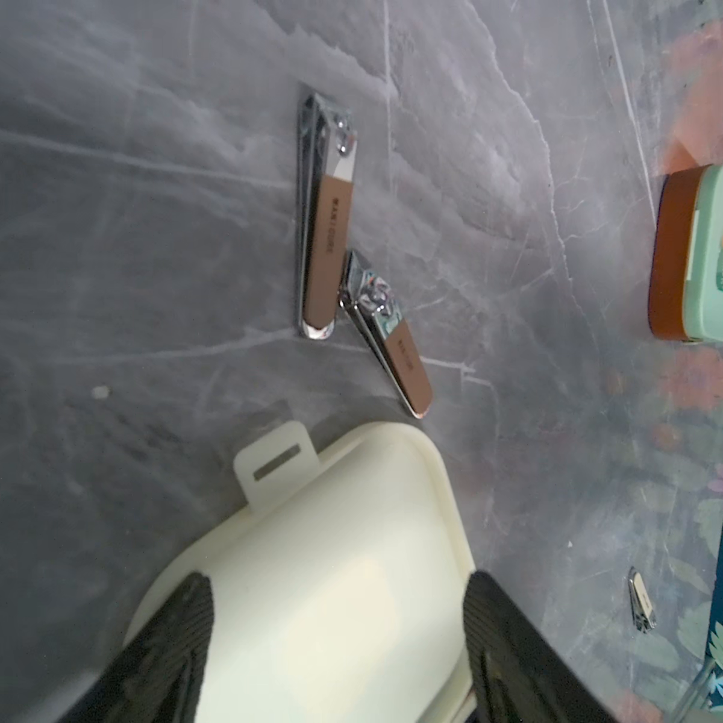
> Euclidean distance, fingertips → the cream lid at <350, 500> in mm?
34
